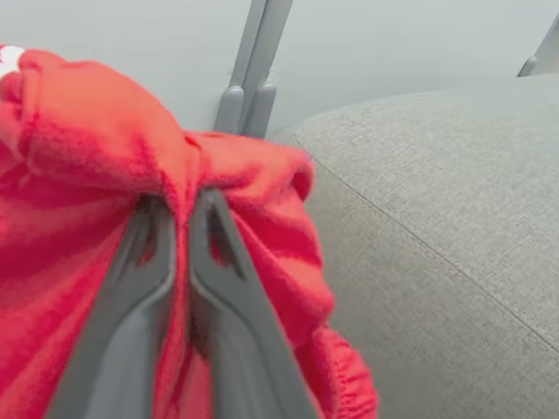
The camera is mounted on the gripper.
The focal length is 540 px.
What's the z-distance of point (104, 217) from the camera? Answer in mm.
~99 mm
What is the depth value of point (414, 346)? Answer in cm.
~43.2 cm
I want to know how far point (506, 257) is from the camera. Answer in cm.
~43.8 cm
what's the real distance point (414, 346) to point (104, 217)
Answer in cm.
~37.1 cm
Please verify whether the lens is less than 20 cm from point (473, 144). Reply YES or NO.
NO
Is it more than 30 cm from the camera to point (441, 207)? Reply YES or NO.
YES
